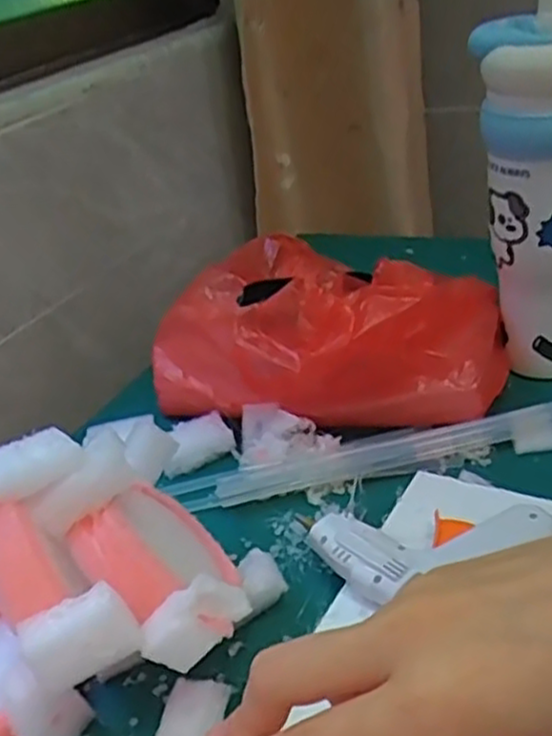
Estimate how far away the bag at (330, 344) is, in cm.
61.7
